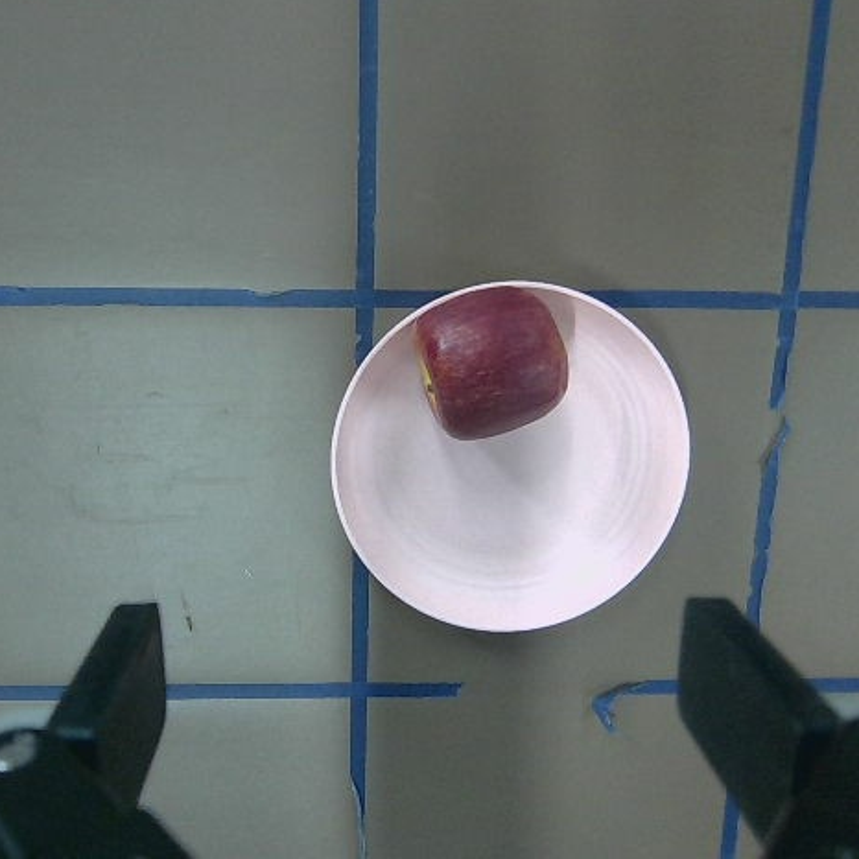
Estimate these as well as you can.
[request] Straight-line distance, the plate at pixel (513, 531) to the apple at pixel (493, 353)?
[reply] About 14.1 centimetres
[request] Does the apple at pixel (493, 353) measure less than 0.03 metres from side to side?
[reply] No
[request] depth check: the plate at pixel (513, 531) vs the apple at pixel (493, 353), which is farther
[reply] The plate
